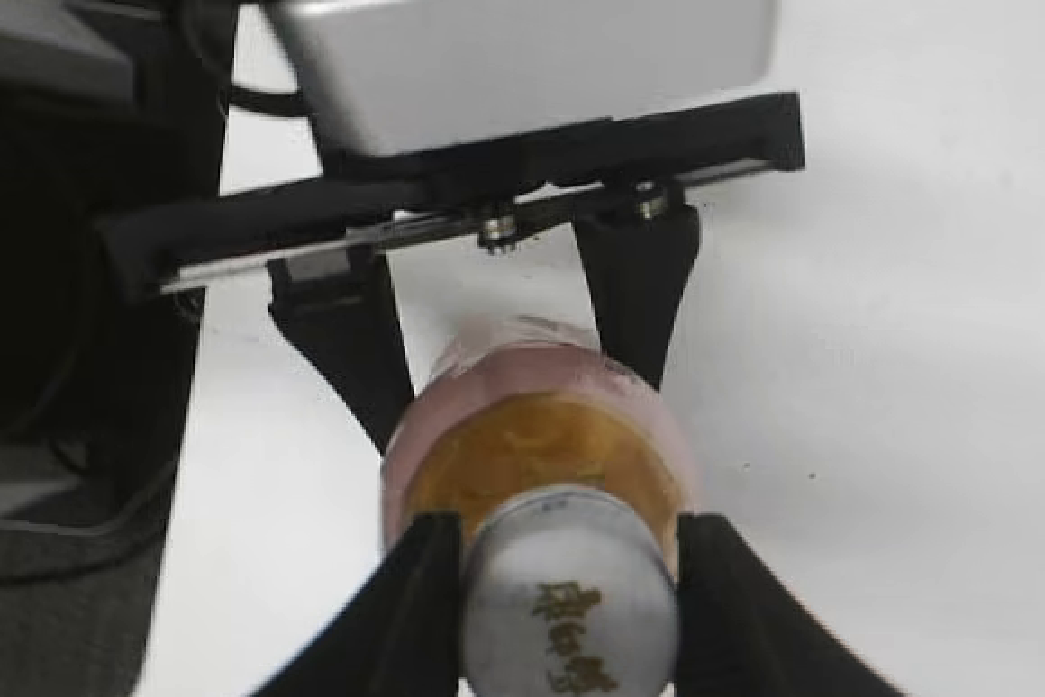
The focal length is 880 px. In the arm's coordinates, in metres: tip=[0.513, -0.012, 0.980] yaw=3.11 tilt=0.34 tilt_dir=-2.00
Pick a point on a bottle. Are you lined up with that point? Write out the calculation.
Bottle: at (537, 440)
Where the gripper would land: (573, 584)
Gap right in the picture ≈ -0.002 m
Gap up in the picture ≈ 0.016 m
Picture right, in the arm's axes = (cos(yaw), sin(yaw)) = (cos(3.11), sin(3.11)) = (-1.000, 0.032)
Picture up, in the arm's axes = (-sin(yaw), cos(yaw)) = (-0.032, -1.000)
Move = gap right × picture right + gap up × picture up = -0.002 × (-1.000, 0.032) + 0.016 × (-0.032, -1.000) = (0.001, -0.016) m
Goal = tip + move = (0.513, -0.012) + (0.001, -0.016) = (0.514, -0.028) m
Distance to move = √(0.001² + (-0.016)²) = 0.016 m
Lined up (within 0.02 m)? 0.016 < 0.02, so yes
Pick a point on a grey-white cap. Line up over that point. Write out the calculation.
Grey-white cap: at (570, 629)
Where the gripper would land: (573, 584)
Gap right in the picture ≈ -0.003 m
Gap up in the picture ≈ 0.000 m
Picture right, in the arm's axes = (cos(yaw), sin(yaw)) = (cos(3.11), sin(3.11)) = (-1.000, 0.032)
Picture up, in the arm's axes = (-sin(yaw), cos(yaw)) = (-0.032, -1.000)
Move = gap right × picture right + gap up × picture up = -0.003 × (-1.000, 0.032) + 0.000 × (-0.032, -1.000) = (0.003, 0.000) m
Goal = tip + move = (0.513, -0.012) + (0.003, 0.000) = (0.516, -0.012) m
Distance to move = √(0.003² + 0.000²) = 0.003 m
Lined up already (within 0.02 m)? 0.003 < 0.02, so yes
